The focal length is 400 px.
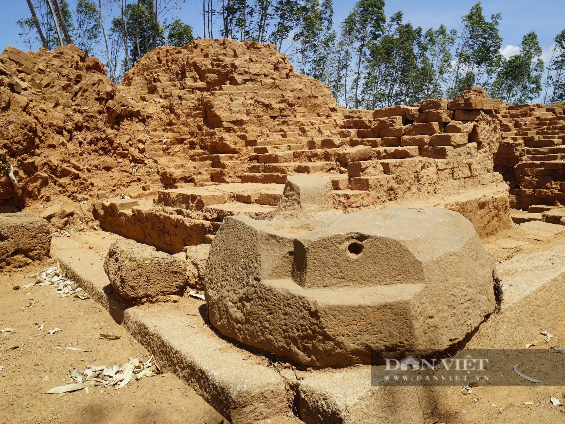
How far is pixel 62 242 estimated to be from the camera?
630 cm

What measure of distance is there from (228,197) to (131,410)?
11.1 feet

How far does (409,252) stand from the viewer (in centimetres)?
202

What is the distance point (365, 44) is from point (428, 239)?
83.1 ft

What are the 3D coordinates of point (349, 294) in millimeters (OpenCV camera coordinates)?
(347, 426, 2035)

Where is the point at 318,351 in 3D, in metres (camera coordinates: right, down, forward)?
(0.19, 0.72, 2.04)

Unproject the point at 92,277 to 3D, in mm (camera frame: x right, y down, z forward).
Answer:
(-2008, 689, 4241)

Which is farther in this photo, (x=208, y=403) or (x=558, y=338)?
(x=558, y=338)

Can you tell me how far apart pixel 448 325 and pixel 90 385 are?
2.22 m

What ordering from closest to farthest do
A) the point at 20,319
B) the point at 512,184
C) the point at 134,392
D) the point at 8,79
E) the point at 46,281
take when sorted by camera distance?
the point at 134,392 < the point at 20,319 < the point at 46,281 < the point at 8,79 < the point at 512,184

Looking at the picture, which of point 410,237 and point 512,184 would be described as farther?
point 512,184

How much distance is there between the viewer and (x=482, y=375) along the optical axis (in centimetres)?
232

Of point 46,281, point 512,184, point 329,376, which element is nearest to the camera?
point 329,376

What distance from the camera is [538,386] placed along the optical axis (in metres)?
2.24

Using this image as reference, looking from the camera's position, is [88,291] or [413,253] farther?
[88,291]

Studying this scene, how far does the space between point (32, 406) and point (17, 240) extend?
10.1 ft

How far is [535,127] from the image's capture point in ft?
45.5

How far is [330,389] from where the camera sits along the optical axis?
1881mm

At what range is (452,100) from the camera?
22.6 ft

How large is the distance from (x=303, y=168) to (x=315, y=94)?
4.85m

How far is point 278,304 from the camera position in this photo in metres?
2.14

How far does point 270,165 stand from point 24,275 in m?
3.92

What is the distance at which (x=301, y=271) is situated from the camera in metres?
2.19
